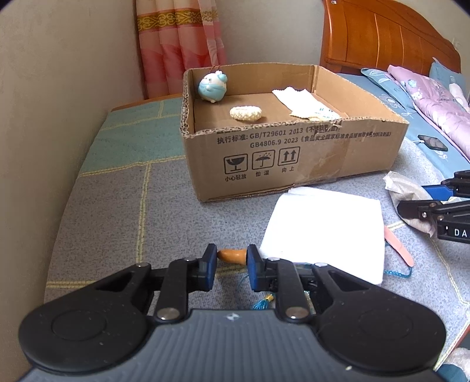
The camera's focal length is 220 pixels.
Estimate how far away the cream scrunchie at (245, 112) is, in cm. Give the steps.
True span: about 4.3 cm
Opposite edges: (229, 113), (262, 113)
Span in the image = 262 - 229 = 33 px
Distance = focal length * true span / span in the image = 220 * 4.3 / 33 = 28.7 cm
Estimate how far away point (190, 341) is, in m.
0.048
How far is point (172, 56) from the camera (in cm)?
63.7
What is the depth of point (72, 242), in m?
0.179
